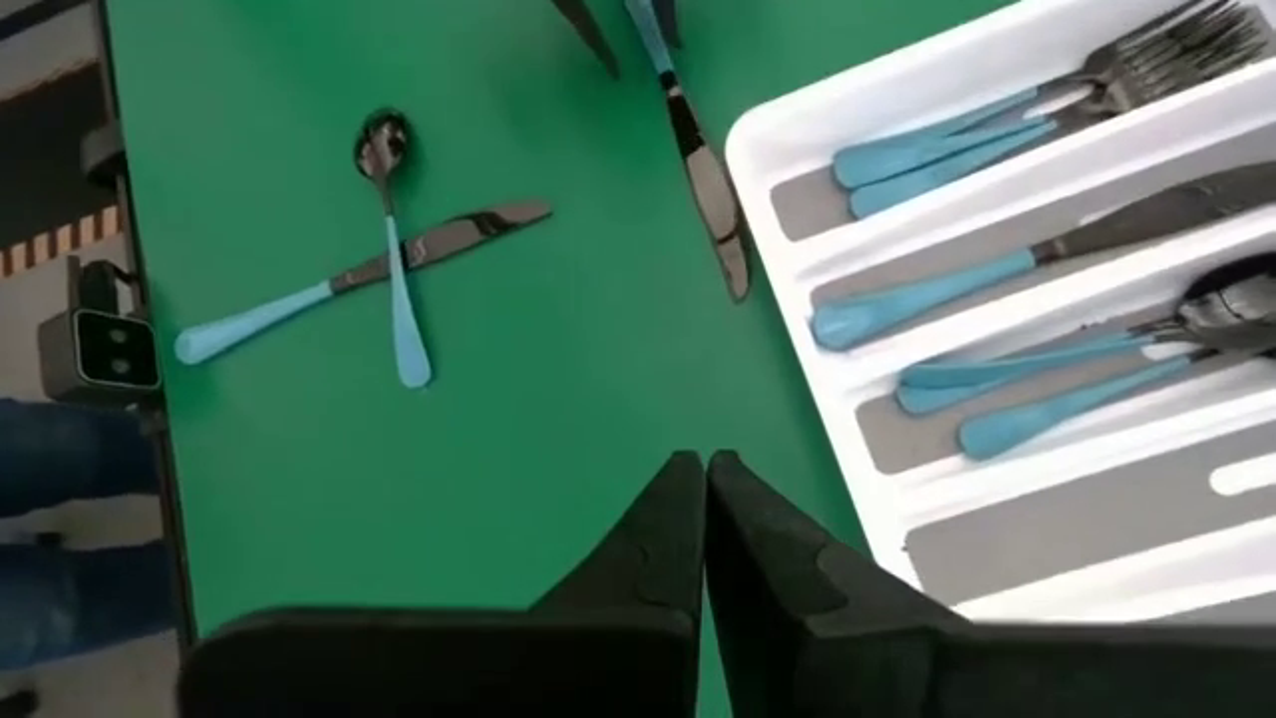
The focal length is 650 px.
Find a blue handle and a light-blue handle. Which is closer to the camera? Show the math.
Blue handle: at (206, 340), depth ≈ 37.2 cm
Light-blue handle: at (858, 318), depth ≈ 29.5 cm
Comparison: 29.5 < 37.2
Closer: light-blue handle
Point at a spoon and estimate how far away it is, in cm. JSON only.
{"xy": [383, 132], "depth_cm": 36.7}
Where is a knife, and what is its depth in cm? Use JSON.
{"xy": [467, 230], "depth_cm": 35.1}
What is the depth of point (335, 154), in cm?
38.2
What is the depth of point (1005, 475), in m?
0.271
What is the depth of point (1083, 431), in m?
0.268
